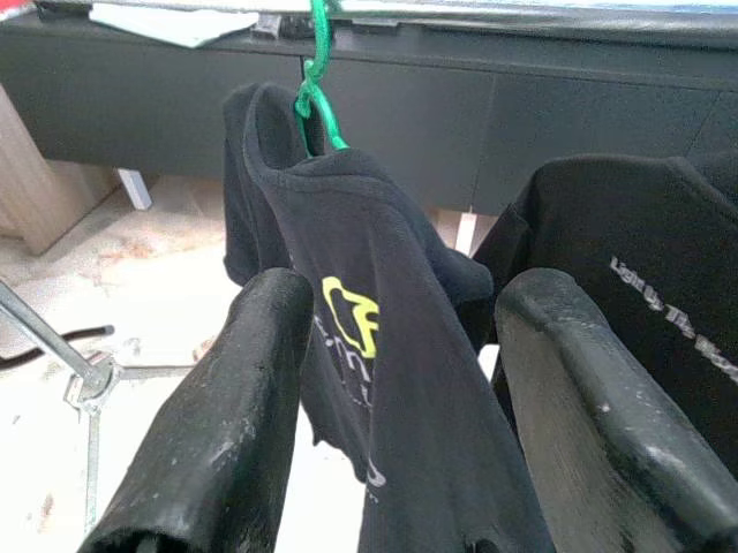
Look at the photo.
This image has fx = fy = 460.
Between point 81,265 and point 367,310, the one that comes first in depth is point 367,310.
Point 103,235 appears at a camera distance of 132.2 cm.
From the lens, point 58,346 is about 63.3 cm away.
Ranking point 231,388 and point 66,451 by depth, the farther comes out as point 66,451.
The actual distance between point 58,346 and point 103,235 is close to 79.6 cm.
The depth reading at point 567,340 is 7.1 cm.
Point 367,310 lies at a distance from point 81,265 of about 127.5 cm.
